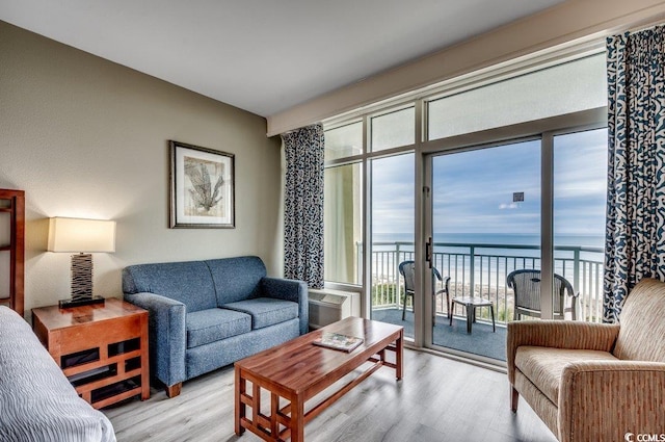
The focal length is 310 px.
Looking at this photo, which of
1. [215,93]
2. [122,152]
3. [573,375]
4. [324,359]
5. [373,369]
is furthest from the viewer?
[215,93]

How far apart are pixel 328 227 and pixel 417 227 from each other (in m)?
1.27

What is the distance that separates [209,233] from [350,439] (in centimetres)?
250

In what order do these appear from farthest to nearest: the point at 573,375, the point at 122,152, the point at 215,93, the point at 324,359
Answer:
the point at 215,93, the point at 122,152, the point at 324,359, the point at 573,375

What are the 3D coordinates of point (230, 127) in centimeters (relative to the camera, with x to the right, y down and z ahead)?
(-121, -111, 369)

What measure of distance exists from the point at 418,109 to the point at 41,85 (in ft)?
10.4

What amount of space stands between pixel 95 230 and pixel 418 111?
2.97 meters

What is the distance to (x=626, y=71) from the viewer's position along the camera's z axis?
2039 mm

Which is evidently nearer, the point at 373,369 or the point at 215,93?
the point at 373,369

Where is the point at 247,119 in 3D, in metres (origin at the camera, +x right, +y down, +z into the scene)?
(-1.06, -1.27, 3.90)

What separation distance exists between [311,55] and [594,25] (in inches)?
79.6

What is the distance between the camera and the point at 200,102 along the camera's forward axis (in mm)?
3387

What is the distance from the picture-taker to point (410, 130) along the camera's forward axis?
322 centimetres

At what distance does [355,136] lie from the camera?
3725 millimetres

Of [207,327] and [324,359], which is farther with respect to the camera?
[207,327]

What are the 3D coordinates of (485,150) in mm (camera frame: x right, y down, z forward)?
(1396, -643, 2840)

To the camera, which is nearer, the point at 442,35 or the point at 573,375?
the point at 573,375

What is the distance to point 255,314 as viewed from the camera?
281 cm

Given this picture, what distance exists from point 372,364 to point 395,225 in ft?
4.67

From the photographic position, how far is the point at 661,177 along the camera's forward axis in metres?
1.88

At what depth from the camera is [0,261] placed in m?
2.21

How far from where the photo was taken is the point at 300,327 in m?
3.27

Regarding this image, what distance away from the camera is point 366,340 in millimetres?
2182
